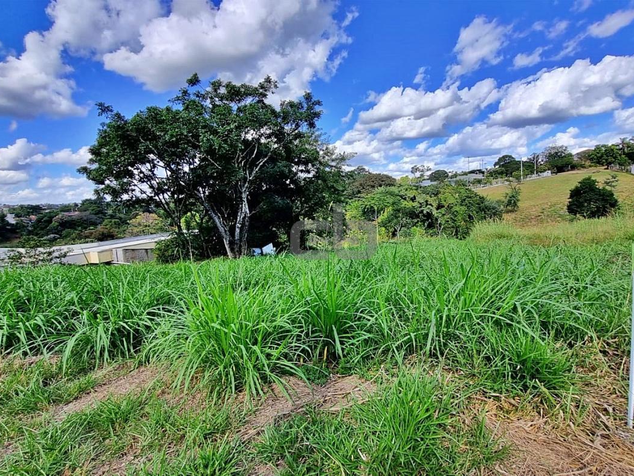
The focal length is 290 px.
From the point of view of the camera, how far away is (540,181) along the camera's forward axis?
3270 centimetres

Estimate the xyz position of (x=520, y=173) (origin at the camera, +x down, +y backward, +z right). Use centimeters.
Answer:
(-981, -4264, 3139)

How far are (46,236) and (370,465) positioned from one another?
1973 cm

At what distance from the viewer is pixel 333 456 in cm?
110

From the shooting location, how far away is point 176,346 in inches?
70.7

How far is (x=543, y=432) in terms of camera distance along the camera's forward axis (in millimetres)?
1166

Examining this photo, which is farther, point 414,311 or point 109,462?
point 414,311

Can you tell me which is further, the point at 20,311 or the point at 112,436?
the point at 20,311

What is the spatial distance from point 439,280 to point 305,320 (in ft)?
3.09

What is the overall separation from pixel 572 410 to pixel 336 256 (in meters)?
2.37

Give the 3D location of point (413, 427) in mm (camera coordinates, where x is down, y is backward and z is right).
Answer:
(709, -1076, 366)

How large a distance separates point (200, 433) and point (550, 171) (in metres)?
61.7

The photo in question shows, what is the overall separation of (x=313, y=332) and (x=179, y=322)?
85 cm

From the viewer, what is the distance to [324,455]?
1129mm

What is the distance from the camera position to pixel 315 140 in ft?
48.0

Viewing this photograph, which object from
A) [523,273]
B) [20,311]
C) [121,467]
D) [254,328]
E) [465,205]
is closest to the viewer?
[121,467]

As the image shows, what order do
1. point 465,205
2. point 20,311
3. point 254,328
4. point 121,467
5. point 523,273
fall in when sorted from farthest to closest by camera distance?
point 465,205
point 20,311
point 523,273
point 254,328
point 121,467

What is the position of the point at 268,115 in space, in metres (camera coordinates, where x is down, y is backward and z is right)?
(-4.61, -11.31, -1.78)

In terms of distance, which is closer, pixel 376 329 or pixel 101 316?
pixel 376 329

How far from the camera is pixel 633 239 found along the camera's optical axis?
414cm

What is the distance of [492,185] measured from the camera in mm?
36923

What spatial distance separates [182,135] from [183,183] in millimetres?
2502

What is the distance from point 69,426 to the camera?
55.3 inches
